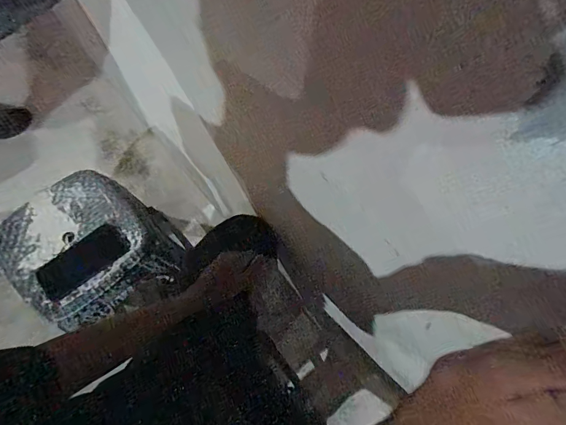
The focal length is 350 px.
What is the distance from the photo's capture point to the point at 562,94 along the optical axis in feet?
0.479

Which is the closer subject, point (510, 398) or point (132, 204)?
point (510, 398)

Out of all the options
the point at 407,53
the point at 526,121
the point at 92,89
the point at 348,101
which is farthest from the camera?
the point at 92,89

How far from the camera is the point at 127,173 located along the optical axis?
1282 millimetres

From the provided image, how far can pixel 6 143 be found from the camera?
1291 mm

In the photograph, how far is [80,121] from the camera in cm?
134.8

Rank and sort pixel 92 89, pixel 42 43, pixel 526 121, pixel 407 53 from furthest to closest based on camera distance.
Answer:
pixel 92 89 → pixel 42 43 → pixel 407 53 → pixel 526 121

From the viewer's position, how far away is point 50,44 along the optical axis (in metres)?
1.226

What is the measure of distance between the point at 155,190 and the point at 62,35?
2.018 feet

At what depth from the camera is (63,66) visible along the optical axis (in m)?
1.294

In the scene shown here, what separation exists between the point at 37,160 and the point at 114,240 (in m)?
0.842

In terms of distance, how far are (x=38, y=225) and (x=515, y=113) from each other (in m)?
0.840

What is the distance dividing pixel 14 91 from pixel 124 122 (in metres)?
0.387

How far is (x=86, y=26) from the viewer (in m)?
1.215

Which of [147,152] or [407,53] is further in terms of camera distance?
[147,152]

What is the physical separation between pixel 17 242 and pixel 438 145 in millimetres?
815

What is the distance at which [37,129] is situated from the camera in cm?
131.1

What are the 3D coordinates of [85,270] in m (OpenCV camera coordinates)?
(-0.396, 0.116, 0.707)

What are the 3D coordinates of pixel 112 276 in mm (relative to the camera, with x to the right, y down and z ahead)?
(-343, 129, 711)

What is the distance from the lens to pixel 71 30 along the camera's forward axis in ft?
3.969

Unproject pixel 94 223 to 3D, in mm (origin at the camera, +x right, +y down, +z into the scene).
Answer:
(-397, 24, 746)

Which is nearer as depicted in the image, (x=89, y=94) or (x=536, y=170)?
(x=536, y=170)

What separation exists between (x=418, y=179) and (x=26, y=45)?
4.843 ft
